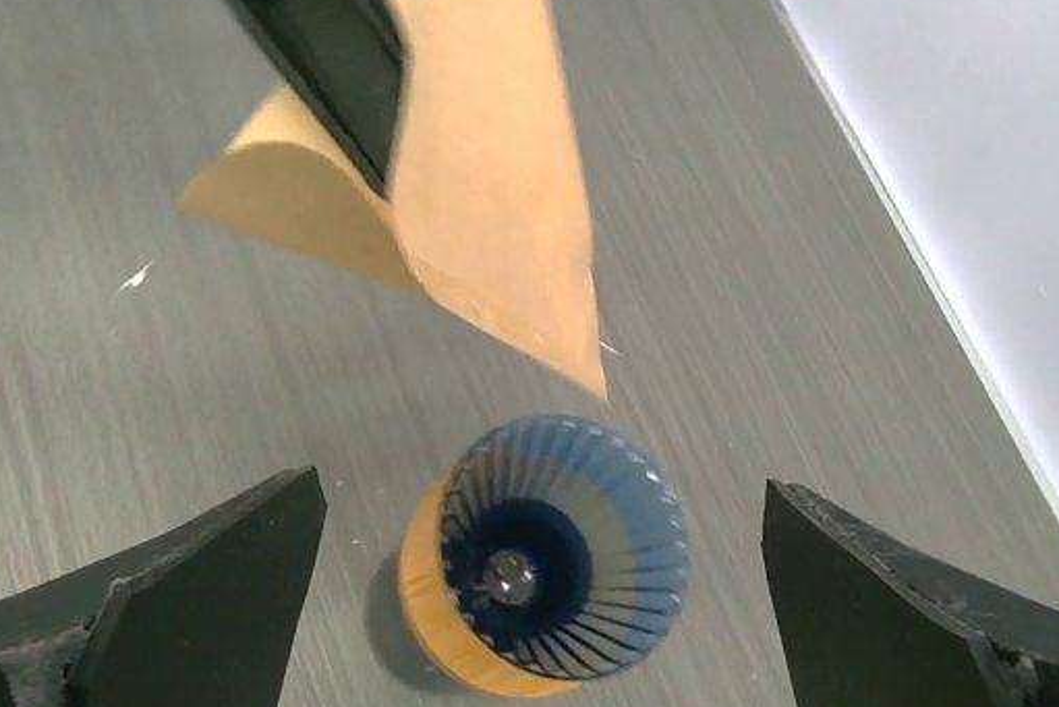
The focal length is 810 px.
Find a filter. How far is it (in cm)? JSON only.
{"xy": [560, 523], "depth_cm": 33.9}
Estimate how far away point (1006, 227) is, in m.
0.658
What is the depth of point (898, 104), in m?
0.714
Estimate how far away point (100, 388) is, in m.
0.435
